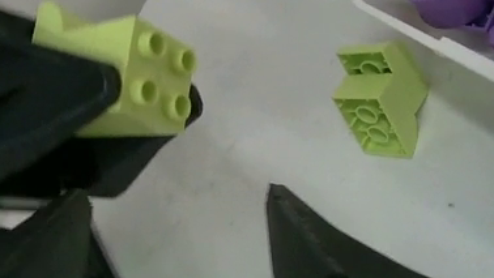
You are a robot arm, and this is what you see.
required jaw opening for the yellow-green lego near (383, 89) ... 1.9 in
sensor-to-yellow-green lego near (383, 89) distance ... 10.6 in
